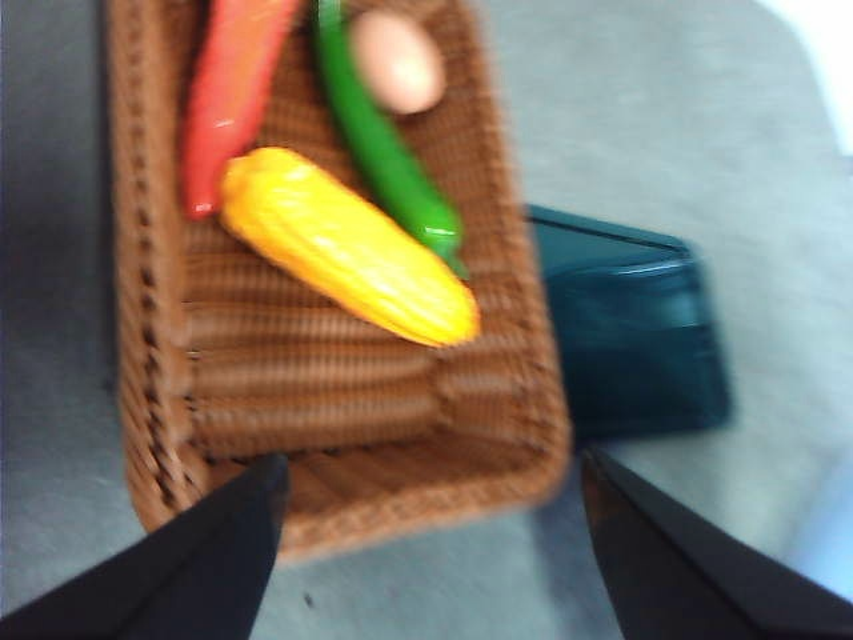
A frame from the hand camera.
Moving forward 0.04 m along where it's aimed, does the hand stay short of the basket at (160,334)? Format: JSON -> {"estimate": true}
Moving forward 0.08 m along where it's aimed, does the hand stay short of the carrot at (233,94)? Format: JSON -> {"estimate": true}
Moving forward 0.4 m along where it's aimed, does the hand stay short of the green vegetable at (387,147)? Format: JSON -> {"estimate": false}
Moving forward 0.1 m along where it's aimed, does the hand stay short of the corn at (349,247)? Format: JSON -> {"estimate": true}
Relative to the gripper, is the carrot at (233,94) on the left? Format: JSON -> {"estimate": true}
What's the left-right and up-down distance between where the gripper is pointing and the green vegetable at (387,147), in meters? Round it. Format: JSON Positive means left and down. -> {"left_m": 0.03, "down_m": -0.04}
